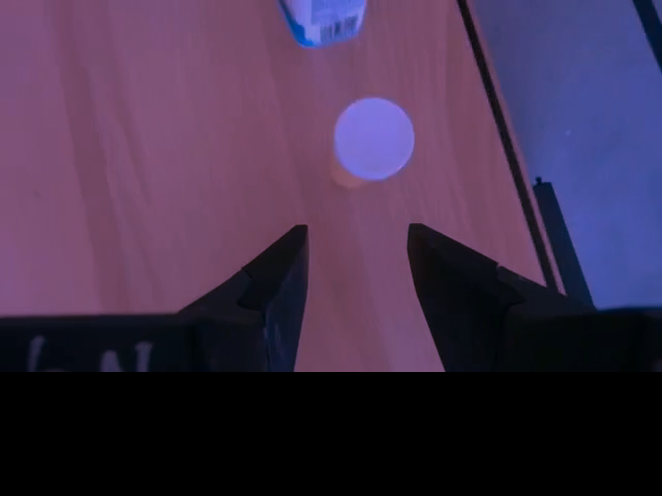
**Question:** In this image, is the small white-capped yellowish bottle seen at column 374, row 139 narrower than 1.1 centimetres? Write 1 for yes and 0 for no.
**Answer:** 0

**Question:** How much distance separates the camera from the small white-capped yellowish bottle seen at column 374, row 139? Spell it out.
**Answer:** ten centimetres

